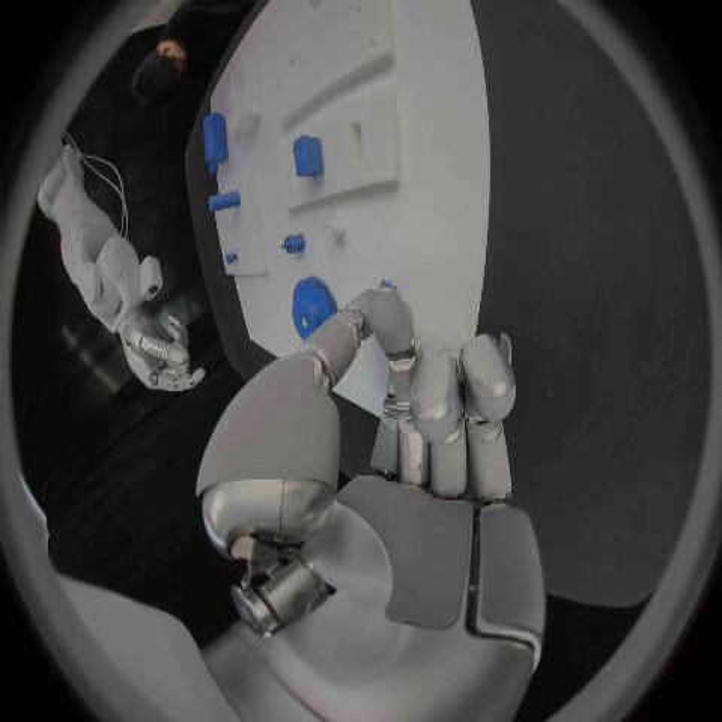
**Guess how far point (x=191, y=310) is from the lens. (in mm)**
848

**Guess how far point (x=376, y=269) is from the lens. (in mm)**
143

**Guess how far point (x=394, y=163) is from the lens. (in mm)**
97

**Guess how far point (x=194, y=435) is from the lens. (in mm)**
769

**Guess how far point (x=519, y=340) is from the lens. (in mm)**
105

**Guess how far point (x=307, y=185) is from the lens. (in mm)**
136

